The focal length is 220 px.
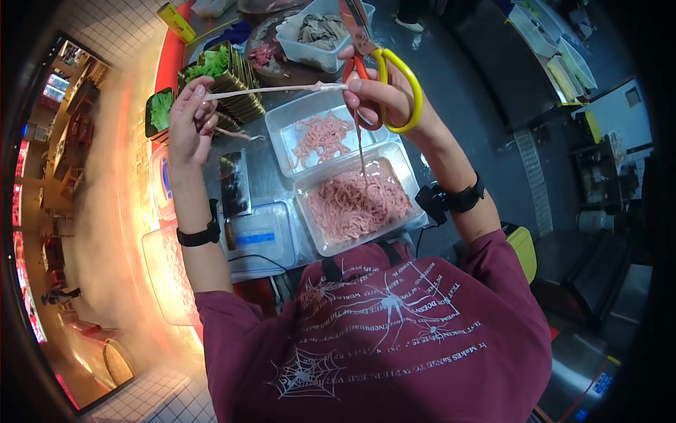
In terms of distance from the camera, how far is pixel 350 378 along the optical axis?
172 millimetres

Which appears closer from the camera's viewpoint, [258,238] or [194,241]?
[194,241]

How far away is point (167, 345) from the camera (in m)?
0.87

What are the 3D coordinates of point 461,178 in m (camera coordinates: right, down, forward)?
(0.182, -0.039, 0.254)

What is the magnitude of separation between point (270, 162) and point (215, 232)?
0.40m

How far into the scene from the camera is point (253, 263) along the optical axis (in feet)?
2.16

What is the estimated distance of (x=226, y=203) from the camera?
0.67m

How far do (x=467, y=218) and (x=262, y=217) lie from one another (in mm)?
576

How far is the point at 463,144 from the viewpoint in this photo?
1395 millimetres

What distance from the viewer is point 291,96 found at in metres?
0.69

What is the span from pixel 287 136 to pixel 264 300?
824 mm

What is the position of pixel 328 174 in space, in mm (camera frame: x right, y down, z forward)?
(2, -94, 637)

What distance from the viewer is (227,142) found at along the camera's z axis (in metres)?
0.71

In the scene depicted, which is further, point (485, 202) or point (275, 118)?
point (275, 118)

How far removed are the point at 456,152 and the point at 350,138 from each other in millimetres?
463

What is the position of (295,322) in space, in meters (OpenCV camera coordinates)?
(-0.058, 0.205, 0.341)

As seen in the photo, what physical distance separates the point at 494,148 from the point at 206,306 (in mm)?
1823

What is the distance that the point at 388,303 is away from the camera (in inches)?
11.25

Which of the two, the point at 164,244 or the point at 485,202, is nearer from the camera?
the point at 485,202

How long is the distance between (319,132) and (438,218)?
0.47 meters

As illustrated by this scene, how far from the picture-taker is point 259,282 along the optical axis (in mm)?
1020
